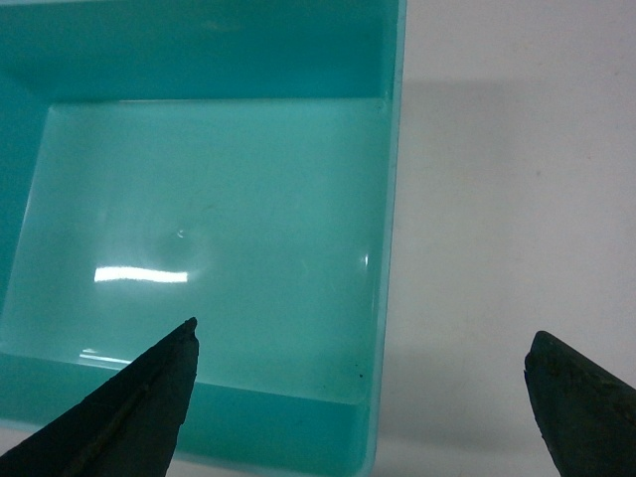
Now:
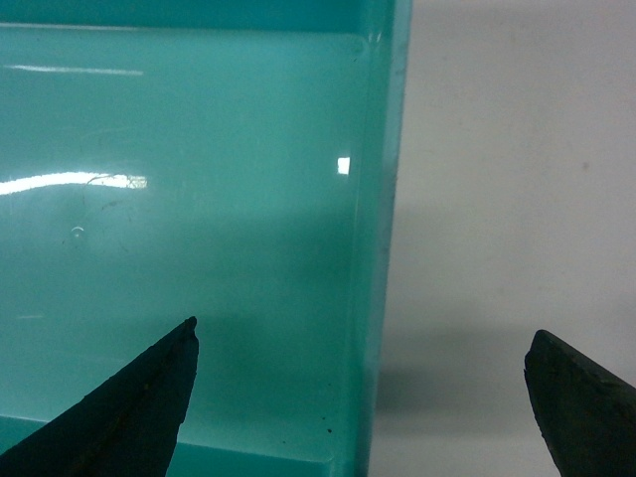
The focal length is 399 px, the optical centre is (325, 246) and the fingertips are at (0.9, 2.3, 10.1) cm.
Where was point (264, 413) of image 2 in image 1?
[309, 364]
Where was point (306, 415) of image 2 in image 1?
[342, 364]
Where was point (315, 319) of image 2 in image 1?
[348, 289]
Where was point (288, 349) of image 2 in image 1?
[329, 312]
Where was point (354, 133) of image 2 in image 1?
[374, 164]
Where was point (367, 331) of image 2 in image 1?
[378, 299]
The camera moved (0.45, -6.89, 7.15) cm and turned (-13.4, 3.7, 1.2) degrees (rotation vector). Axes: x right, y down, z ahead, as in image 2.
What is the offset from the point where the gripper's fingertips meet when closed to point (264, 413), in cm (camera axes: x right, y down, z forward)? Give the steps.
Match in image 1: (309, 364)
Lens distortion: small
With the camera's turn undone = (309, 364) rotated by (13.4, -3.7, -1.2) degrees = (286, 268)
Parallax in y = 268 - 413 = -145 px
Pixels from centre = 268 - 246 = 22 px
Depth = (focal length * move down - pixels from centre * move ahead) / parallax = (399 * (-6.89) - 22 * 7.15) / (-145) = (-2749.11 - 157.3) / (-145) = -2906.41 / (-145) = 20.0 cm
Right of the camera = (x - centre x) * depth / focal length = (264 - 325) * 20.0 / 399 = -3.1 cm
Down from the camera = (y - centre y) * depth / focal length = (413 - 246) * 20.0 / 399 = 8.4 cm
Offset = (right, down, depth) - fingertips = (-3.1, 8.4, 20.0) - (0.9, 2.3, 10.1) = (-4.0, 6.1, 9.9) cm
Is that point where the fingertips would close? no
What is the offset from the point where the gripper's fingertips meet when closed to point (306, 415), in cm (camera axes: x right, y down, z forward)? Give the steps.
Match in image 1: (342, 364)
Lens distortion: small
With the camera's turn undone = (342, 364) rotated by (13.4, -3.7, -1.2) degrees = (317, 267)
Parallax in y = 267 - 415 = -148 px
Pixels from centre = 267 - 246 = 21 px
Depth = (focal length * move down - pixels from centre * move ahead) / parallax = (399 * (-6.89) - 21 * 7.15) / (-148) = (-2749.11 - 150.15) / (-148) = -2899.26 / (-148) = 19.6 cm
Right of the camera = (x - centre x) * depth / focal length = (306 - 325) * 19.6 / 399 = -0.9 cm
Down from the camera = (y - centre y) * depth / focal length = (415 - 246) * 19.6 / 399 = 8.3 cm
Offset = (right, down, depth) - fingertips = (-0.9, 8.3, 19.6) - (0.9, 2.3, 10.1) = (-1.8, 6.0, 9.5) cm
Is that point where the fingertips would close? no
